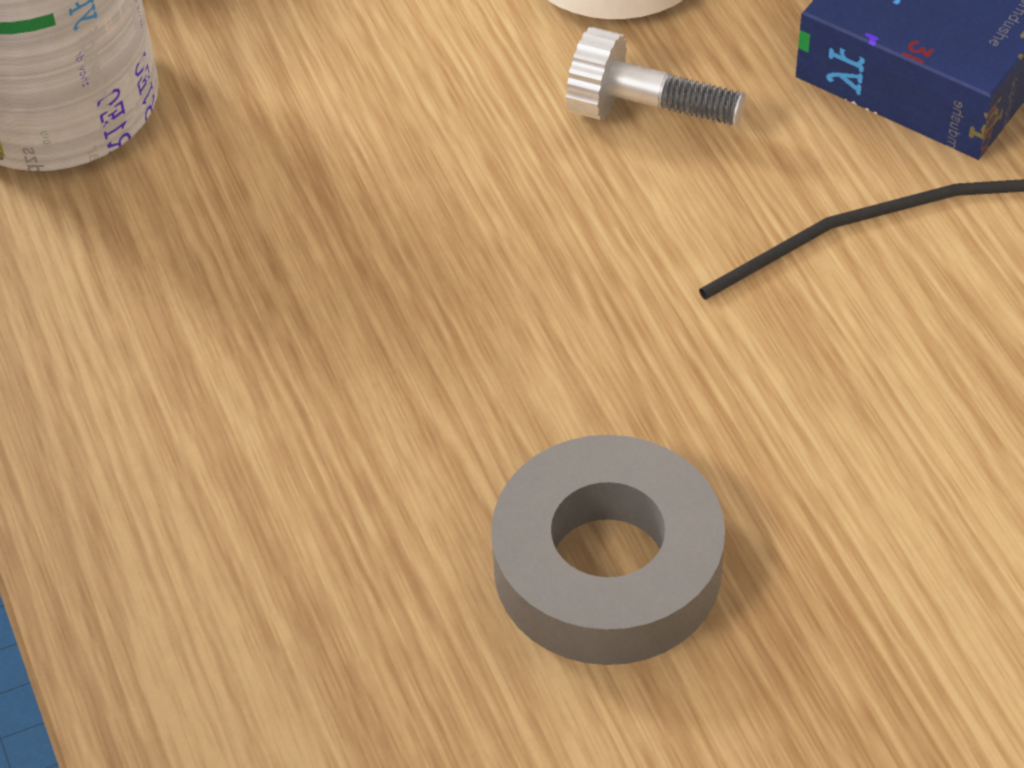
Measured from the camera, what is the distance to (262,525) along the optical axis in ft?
2.250

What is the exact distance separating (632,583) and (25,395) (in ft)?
0.660

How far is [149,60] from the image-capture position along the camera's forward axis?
2.529 feet

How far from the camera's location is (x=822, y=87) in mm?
784

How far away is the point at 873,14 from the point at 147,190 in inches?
9.57

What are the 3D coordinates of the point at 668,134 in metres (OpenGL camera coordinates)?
(0.052, 0.082, -0.775)

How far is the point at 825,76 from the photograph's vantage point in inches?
30.68

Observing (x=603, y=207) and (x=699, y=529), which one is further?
(x=603, y=207)

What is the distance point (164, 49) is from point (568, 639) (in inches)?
10.97

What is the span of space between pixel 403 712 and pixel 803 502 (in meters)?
0.133

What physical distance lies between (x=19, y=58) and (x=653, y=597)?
261mm

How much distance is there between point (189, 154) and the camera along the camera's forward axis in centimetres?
77.6

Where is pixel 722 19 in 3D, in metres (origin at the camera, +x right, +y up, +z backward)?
(0.072, 0.125, -0.807)

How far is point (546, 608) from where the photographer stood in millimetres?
643

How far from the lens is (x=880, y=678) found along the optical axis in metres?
0.649

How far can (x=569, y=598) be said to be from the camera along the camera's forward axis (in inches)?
25.40

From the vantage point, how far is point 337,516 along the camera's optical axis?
0.687 meters

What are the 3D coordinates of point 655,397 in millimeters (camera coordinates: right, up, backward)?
(43, -4, -710)

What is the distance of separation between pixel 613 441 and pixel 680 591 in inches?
2.12

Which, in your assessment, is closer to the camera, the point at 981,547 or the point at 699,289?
the point at 981,547
